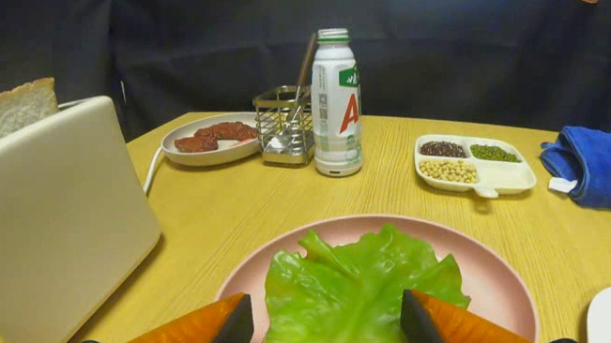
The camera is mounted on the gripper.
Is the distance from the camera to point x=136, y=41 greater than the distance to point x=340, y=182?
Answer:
Yes.
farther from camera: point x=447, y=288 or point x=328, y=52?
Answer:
Point x=328, y=52.
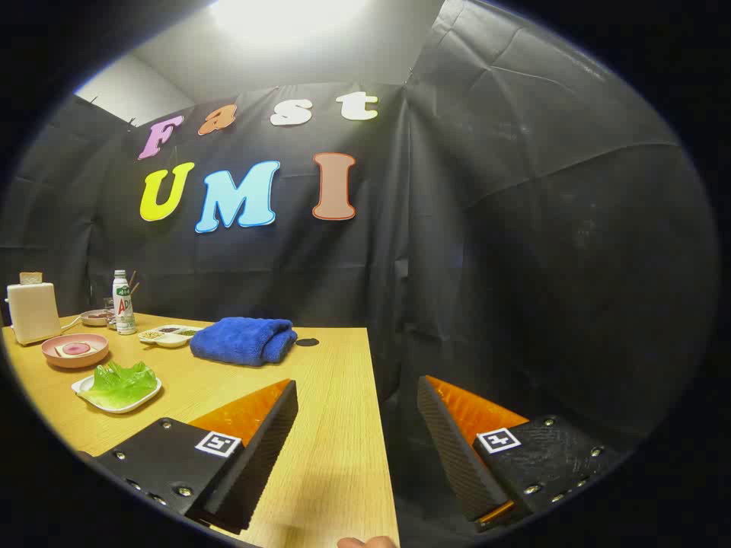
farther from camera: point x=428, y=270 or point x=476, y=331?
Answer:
Point x=428, y=270.
